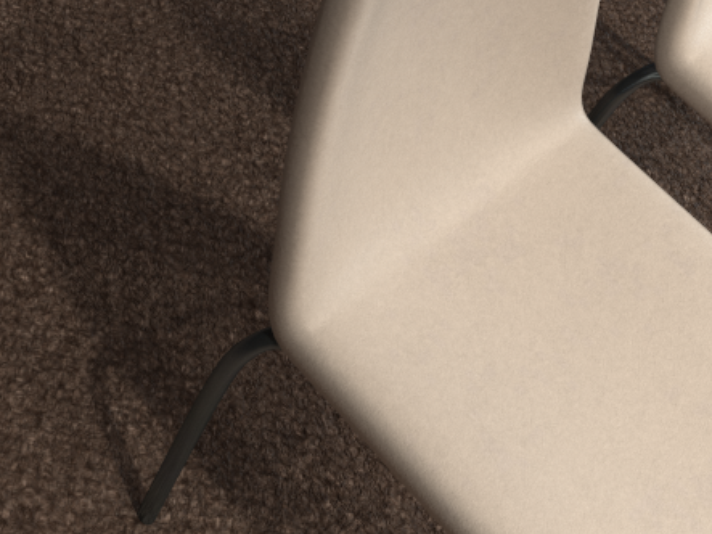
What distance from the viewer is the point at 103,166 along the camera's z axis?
6.08 ft

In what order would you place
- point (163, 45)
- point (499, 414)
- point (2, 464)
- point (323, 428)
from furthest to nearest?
1. point (163, 45)
2. point (323, 428)
3. point (2, 464)
4. point (499, 414)

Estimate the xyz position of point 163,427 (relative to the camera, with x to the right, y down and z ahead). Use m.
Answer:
(-0.22, 0.18, 1.69)

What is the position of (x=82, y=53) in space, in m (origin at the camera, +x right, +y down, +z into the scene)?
(-0.37, -0.29, 1.94)

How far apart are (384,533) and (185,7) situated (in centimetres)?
81

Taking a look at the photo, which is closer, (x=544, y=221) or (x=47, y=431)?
(x=544, y=221)

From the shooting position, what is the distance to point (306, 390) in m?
1.76

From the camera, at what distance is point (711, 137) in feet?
7.09

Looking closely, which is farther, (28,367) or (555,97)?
(28,367)

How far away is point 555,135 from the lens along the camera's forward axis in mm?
1438

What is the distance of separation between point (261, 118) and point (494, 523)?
0.90 meters

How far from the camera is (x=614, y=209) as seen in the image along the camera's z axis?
142 cm

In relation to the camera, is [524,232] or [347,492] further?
[347,492]

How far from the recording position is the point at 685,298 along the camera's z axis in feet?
4.55

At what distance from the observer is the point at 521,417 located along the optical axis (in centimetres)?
128

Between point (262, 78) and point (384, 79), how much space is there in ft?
2.67

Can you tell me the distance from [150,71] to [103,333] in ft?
1.35

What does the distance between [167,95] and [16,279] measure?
352mm

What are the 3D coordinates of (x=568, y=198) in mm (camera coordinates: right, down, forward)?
(215, -69, 1417)

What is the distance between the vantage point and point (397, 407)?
123 cm

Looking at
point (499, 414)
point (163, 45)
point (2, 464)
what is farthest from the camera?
point (163, 45)

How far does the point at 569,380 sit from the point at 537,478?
0.12m

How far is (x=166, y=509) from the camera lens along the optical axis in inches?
64.6
